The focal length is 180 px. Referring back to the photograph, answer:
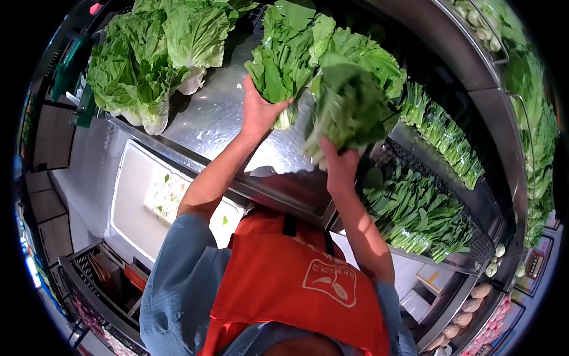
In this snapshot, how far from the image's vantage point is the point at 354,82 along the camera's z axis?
9.35 inches

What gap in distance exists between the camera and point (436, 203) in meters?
0.389

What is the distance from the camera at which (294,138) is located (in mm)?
475

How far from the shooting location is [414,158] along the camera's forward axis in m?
0.473

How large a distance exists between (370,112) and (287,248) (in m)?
0.253

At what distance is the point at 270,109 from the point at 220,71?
0.268m

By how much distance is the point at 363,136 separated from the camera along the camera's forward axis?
0.305 meters

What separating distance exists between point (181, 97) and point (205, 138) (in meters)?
0.156

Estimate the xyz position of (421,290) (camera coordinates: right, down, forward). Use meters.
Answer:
(2.103, 1.802, 1.974)

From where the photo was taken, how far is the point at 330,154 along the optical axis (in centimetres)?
32.1

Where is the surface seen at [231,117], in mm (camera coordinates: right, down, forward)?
(-161, -166, 449)

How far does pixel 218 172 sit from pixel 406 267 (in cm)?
248.8

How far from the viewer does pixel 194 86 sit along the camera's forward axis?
380mm

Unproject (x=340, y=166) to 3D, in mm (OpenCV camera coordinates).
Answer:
(89, -23, 323)

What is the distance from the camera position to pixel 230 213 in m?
0.575

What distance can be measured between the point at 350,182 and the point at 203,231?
0.277 metres

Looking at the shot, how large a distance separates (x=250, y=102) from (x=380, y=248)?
1.268 ft

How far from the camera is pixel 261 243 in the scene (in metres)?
0.259
